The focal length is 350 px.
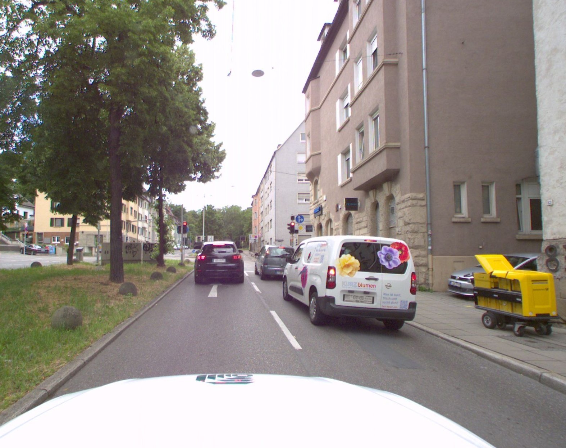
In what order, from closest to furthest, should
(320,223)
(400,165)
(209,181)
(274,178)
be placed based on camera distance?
(400,165)
(209,181)
(320,223)
(274,178)

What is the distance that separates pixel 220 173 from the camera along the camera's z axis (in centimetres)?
1787

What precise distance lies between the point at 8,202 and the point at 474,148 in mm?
15902

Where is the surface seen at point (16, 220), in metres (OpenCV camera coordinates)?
(-8.94, -0.15, 10.28)

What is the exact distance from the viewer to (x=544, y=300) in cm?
710

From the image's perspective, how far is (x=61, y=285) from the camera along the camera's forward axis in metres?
8.46

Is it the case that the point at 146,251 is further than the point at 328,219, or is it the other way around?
the point at 328,219

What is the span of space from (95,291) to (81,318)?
395 cm

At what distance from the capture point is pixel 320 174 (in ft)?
83.3

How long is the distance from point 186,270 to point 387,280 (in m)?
13.4

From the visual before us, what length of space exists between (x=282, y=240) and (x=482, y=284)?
119 feet

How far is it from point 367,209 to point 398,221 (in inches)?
127

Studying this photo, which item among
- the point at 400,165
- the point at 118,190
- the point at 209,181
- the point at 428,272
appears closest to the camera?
the point at 118,190

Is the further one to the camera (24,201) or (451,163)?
(451,163)

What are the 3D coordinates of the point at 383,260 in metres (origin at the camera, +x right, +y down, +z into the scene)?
(1.74, 0.67, 6.78)

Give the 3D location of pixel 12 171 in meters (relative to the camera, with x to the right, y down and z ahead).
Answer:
(-8.88, -1.73, 10.11)

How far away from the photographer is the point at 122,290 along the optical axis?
869 centimetres

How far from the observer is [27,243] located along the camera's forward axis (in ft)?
170

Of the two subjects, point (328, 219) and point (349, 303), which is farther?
point (328, 219)

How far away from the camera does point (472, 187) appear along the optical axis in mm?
13764

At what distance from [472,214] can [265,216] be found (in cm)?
4668

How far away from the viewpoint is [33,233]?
52177 mm

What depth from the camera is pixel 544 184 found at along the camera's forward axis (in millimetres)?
8306
